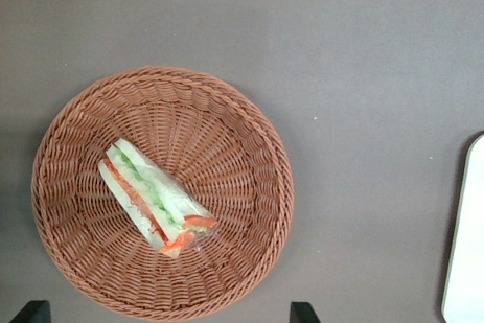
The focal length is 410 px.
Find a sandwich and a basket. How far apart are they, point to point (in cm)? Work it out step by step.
Sandwich: pixel (156, 198), depth ≈ 42.5 cm
Basket: pixel (75, 235), depth ≈ 49.4 cm
Offset in the image plane ≈ 11.7 cm
Depth offset = 49.4 − 42.5 = 6.9 cm
Total distance = √(offset in the image plane² + depth offset²) = √(11.7² + 6.9²) = 13.6 cm
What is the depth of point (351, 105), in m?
0.483
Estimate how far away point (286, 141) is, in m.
0.493
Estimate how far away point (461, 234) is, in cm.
50.9
